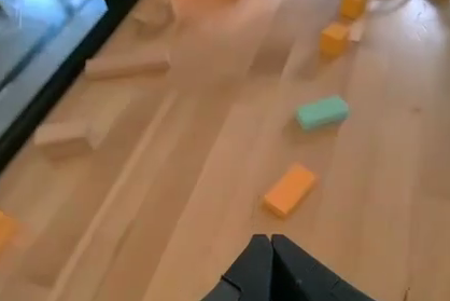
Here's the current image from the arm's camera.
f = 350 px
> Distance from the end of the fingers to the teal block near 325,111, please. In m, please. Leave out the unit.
0.366
